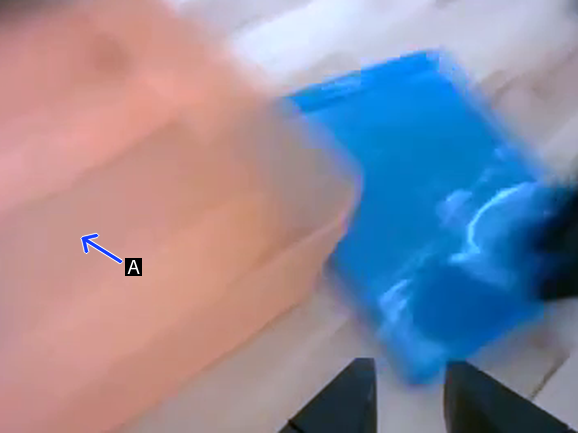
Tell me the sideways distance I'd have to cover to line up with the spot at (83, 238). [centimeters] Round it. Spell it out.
left: fifteen centimetres
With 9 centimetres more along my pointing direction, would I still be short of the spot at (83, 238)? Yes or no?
yes
